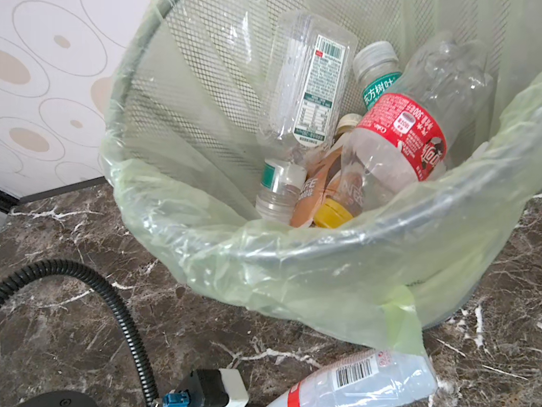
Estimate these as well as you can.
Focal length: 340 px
Prompt: Under 1000 mm from the camera, the spot at pixel (x=85, y=152)? Write 1 for yes and 0 for no.
Response: 1

Prompt: Is the spot at pixel (x=529, y=292) at a shallower depth than the spot at pixel (x=253, y=264)? Write 1 for yes and 0 for no.
Response: 0

Prompt: distance the spot at pixel (x=307, y=369) and the spot at pixel (x=85, y=152)
Use millimeters.
Response: About 579 mm apart.

Prompt: Please compute the straight-line distance between the spot at pixel (x=177, y=48) and the spot at pixel (x=268, y=213). Use millimeters.
Response: About 136 mm, straight-line.

